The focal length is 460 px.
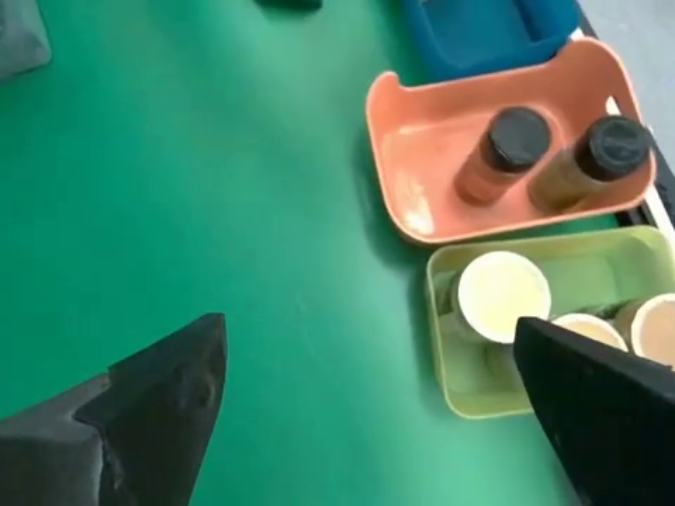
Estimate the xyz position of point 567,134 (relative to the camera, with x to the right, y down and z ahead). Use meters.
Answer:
(0.214, -0.111, 0.424)

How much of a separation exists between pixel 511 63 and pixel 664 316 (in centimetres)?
23.6

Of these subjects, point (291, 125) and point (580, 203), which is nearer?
point (580, 203)

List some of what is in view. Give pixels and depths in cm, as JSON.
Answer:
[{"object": "yellow-green tray", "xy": [470, 377], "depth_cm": 38.9}]

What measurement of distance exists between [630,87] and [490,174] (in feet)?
0.435

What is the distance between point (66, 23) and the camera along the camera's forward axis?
475 millimetres

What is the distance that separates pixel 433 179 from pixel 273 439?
0.895 feet

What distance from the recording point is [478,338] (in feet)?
0.996

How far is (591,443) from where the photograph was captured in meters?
0.081

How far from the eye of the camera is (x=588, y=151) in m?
0.323

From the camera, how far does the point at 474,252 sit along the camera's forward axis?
0.354 metres

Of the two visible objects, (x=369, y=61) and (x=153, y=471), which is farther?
(x=369, y=61)

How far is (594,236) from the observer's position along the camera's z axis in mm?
354

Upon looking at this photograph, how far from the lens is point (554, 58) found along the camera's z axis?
395mm

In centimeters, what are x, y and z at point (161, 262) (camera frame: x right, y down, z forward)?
(-16.4, 0.8, 42.1)

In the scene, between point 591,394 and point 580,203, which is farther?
point 580,203

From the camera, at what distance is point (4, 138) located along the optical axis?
45.0 centimetres

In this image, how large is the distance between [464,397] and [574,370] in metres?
0.311
